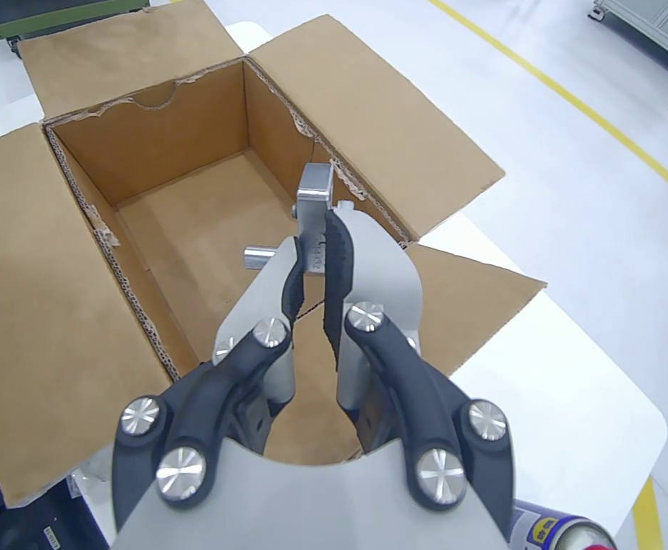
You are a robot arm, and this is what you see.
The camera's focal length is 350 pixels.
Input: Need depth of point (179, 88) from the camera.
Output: 36.0 cm
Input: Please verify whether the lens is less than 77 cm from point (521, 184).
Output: no
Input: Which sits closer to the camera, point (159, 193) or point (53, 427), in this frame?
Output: point (53, 427)
